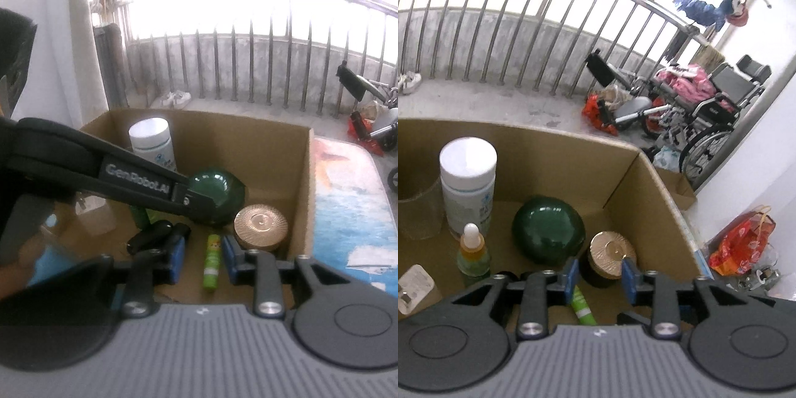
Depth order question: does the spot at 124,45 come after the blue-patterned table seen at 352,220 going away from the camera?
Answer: Yes.
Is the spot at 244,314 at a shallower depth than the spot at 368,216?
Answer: Yes.
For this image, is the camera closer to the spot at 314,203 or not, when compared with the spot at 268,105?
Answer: Yes.
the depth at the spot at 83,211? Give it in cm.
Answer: 26.6 centimetres.
